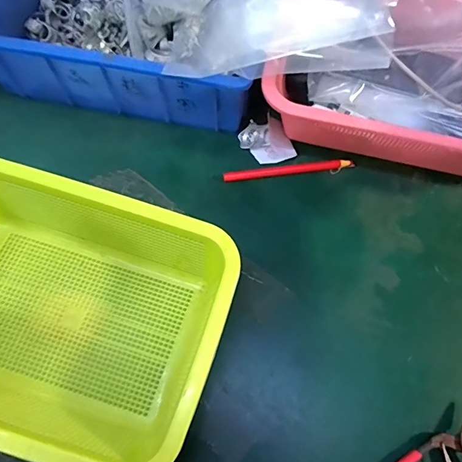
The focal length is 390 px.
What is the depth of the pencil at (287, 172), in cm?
42.5
